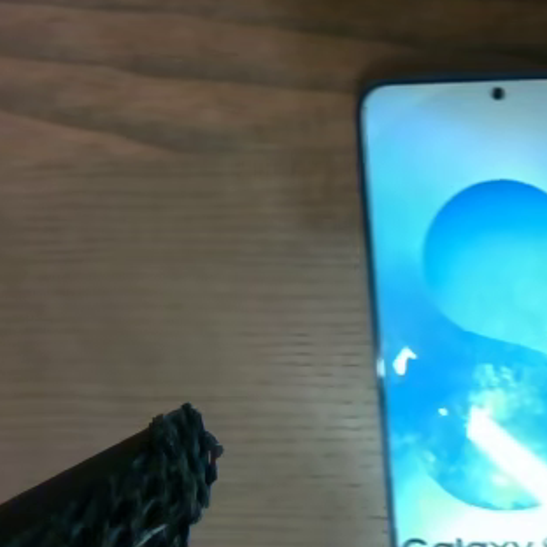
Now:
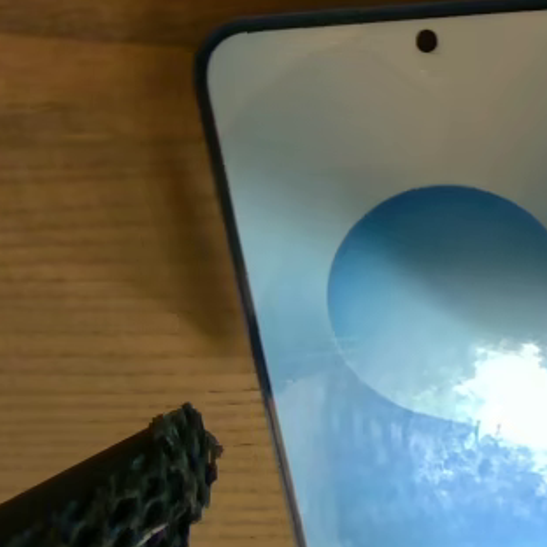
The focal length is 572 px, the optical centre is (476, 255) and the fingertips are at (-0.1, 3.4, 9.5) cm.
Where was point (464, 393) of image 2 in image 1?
[508, 320]
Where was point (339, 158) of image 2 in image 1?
[439, 163]
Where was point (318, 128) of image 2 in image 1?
[428, 144]
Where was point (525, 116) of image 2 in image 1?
out of view
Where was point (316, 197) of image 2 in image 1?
[422, 185]
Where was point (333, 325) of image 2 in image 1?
[421, 272]
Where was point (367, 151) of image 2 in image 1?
[456, 159]
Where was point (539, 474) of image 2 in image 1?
out of view
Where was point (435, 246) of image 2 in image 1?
[493, 218]
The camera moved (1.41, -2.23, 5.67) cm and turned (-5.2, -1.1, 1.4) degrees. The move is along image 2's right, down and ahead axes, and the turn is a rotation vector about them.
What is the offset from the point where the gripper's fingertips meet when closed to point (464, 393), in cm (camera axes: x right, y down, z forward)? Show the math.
Match in image 1: (508, 320)
Lens distortion: small
Without the rotation = (508, 320) rotated by (5.2, 1.1, -1.4) degrees = (520, 267)
Shift in y = 267 − 393 = -126 px
Pixels from centre = 267 − 255 = 12 px
Depth = (focal length × move down − pixels from centre × move ahead) / shift = (572 × (-2.23) − 12 × 5.67) / (-126) = (-1275.56 − 68.04) / (-126) = -1343.6 / (-126) = 10.7 cm
Right of the camera = (x − centre x) × depth / focal length = (464 − 476) × 10.7 / 572 = -0.2 cm
Down from the camera = (y − centre y) × depth / focal length = (393 − 255) × 10.7 / 572 = 2.6 cm
Offset = (right, down, depth) − fingertips = (-0.2, 2.6, 10.7) − (-0.1, 3.4, 9.5) = (-0.1, -0.8, 1.2) cm
Between the fingers? maybe
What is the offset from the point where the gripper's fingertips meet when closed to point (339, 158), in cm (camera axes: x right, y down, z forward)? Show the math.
Match in image 1: (439, 163)
Lens distortion: small
Without the rotation = (439, 163) rotated by (5.2, 1.1, -1.4) degrees = (447, 110)
Shift in x = 447 − 339 = 108 px
Pixels from centre = 447 − 476 = -29 px
Depth = (focal length × move right − pixels from centre × move ahead) / shift = (572 × 1.41 − (-29) × 5.67) / 108 = (806.52 − (-164.43)) / 108 = 970.95 / 108 = 9.0 cm
Right of the camera = (x − centre x) × depth / focal length = (339 − 476) × 9.0 / 572 = -2.2 cm
Down from the camera = (y − centre y) × depth / focal length = (158 − 255) × 9.0 / 572 = -1.5 cm
Offset = (right, down, depth) − fingertips = (-2.2, -1.5, 9.0) − (-0.1, 3.4, 9.5) = (-2.1, -4.9, -0.5) cm
Between the fingers? no
